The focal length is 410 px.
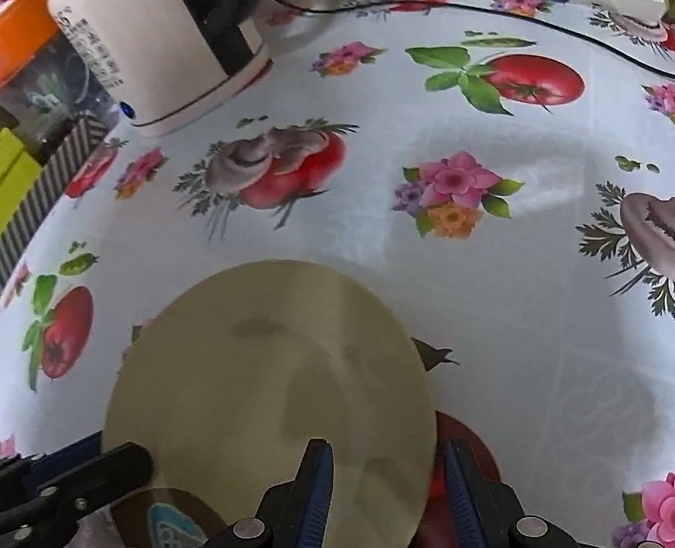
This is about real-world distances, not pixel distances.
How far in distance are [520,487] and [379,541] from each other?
52mm

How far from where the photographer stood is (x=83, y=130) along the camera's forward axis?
1.200ft

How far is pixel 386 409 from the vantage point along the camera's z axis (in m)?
0.129

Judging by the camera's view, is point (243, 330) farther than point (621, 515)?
Yes

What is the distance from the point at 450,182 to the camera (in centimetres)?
19.0

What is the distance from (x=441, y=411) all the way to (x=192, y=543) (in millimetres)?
111

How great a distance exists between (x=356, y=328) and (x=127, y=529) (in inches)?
5.19

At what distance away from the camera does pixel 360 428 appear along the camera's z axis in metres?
0.131

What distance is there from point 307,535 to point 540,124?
222mm

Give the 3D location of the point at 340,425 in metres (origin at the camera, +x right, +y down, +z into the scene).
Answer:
(0.000, 0.053, 0.136)

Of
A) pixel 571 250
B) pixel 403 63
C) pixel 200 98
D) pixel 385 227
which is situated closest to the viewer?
pixel 571 250

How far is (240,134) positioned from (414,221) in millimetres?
156

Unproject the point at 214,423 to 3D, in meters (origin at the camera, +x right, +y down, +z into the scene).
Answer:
(-0.053, 0.060, 0.156)

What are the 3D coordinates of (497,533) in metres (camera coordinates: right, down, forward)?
(0.032, 0.051, 0.065)

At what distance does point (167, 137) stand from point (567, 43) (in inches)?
12.77

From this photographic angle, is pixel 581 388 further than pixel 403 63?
No

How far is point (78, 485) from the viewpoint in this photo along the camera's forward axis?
0.378ft

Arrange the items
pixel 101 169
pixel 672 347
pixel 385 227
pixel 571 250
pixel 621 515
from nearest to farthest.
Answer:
1. pixel 621 515
2. pixel 672 347
3. pixel 571 250
4. pixel 385 227
5. pixel 101 169

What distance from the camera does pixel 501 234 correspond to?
6.56 inches

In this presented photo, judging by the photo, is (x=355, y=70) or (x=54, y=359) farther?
(x=355, y=70)

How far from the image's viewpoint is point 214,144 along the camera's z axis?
277 mm

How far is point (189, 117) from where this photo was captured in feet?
1.009

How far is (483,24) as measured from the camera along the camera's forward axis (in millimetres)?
274
